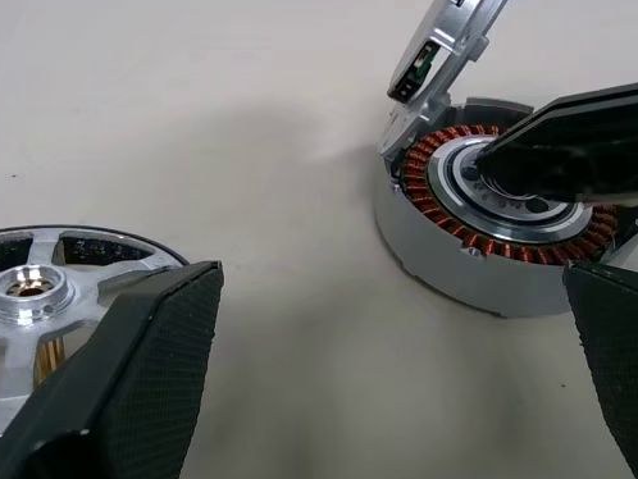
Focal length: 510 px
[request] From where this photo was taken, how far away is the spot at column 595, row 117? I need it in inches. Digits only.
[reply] 5.1
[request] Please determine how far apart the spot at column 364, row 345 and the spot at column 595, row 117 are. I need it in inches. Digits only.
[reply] 3.6
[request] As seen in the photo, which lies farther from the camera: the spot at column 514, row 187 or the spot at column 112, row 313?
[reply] spot at column 514, row 187
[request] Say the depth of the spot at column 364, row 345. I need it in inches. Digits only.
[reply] 6.0
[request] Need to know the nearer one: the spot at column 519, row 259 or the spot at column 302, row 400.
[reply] spot at column 302, row 400
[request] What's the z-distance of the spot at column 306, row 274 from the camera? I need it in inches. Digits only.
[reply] 6.7
